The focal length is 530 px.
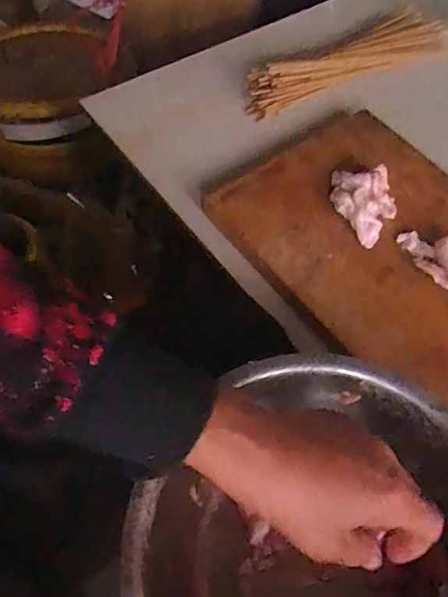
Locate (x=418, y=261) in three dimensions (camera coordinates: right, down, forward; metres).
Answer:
(0.160, -0.030, 0.436)

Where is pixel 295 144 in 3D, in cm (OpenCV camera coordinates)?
(6.9, -14.6, 50.5)

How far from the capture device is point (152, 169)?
1.665 feet

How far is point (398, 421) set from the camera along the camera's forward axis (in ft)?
1.193

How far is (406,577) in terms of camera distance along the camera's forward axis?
0.352m

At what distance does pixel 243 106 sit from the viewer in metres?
0.538

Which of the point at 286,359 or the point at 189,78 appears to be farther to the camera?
the point at 189,78

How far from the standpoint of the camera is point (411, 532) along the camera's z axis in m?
0.293

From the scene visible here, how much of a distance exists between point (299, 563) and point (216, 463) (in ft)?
0.469

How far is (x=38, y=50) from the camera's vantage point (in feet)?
2.582

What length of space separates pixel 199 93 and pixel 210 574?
0.442 m

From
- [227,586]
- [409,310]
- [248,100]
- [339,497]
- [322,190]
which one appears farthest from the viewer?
[248,100]

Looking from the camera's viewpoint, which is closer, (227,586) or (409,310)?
(227,586)

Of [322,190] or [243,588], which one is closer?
[243,588]

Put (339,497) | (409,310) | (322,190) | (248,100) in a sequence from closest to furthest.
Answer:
1. (339,497)
2. (409,310)
3. (322,190)
4. (248,100)

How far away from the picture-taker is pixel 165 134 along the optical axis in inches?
20.68

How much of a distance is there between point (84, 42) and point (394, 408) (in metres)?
0.723

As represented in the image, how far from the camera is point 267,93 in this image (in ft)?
1.736

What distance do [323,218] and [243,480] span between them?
0.253 meters

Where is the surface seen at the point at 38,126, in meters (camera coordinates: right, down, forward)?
(-0.244, -0.227, 0.695)

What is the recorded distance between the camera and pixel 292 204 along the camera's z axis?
0.456 meters

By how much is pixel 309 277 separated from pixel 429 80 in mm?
303

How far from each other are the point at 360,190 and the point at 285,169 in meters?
0.071
